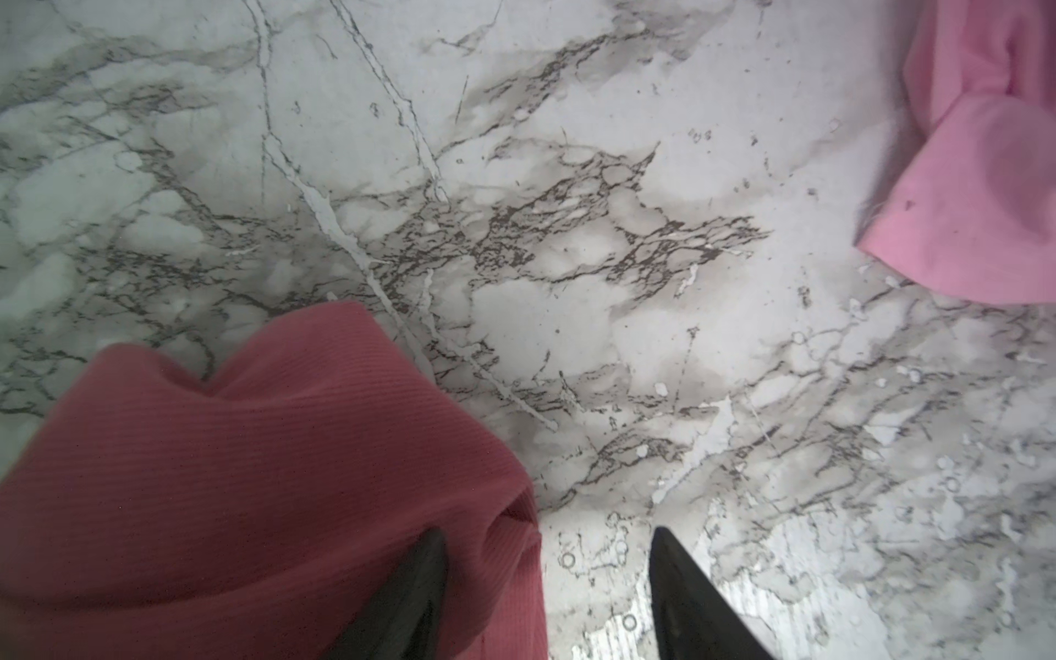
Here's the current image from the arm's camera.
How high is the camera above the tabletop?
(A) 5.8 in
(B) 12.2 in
A
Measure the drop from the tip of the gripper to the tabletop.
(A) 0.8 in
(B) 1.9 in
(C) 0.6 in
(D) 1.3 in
B
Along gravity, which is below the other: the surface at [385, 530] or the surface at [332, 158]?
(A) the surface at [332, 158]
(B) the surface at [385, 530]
A
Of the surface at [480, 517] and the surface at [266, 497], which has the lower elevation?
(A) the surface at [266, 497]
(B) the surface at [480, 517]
B
